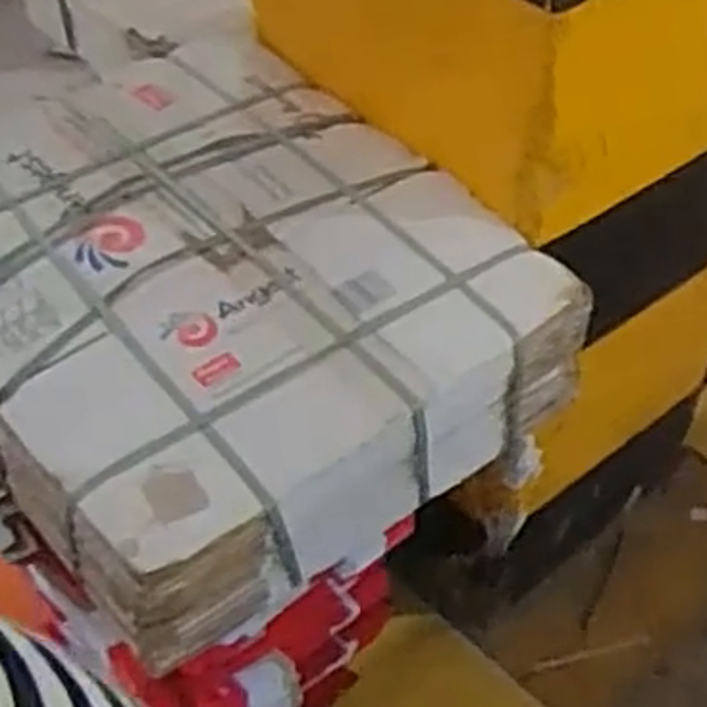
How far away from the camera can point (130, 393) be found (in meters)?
1.033

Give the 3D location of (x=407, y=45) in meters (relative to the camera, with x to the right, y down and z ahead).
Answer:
(0.045, -0.251, 0.959)

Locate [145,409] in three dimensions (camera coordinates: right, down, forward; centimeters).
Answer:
(-18.5, 5.1, 103.3)

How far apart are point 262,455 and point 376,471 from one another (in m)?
0.100

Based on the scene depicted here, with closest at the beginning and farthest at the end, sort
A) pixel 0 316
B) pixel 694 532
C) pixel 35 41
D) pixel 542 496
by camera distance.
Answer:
1. pixel 0 316
2. pixel 542 496
3. pixel 694 532
4. pixel 35 41

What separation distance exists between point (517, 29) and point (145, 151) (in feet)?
1.155

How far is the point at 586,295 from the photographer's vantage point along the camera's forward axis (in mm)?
970

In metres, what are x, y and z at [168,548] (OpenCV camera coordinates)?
(-0.128, 0.135, 0.795)

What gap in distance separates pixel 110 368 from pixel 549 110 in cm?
44.0

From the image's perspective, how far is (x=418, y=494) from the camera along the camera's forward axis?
0.941 meters

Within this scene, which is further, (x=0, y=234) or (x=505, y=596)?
(x=505, y=596)

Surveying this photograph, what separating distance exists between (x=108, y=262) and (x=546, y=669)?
0.752 m

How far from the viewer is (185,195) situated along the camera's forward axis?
1.009m

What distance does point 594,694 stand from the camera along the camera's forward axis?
1.329 meters

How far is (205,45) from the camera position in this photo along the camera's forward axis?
3.890ft

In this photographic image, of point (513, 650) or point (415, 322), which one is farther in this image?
point (513, 650)

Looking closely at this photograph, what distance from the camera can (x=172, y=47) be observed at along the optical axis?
1191 millimetres

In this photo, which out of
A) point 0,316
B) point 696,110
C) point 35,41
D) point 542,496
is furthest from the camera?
point 35,41

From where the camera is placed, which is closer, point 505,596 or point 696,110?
point 696,110

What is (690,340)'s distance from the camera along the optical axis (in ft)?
4.292

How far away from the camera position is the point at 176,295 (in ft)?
3.053

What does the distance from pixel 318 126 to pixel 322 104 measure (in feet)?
0.133

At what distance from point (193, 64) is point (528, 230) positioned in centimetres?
37.8
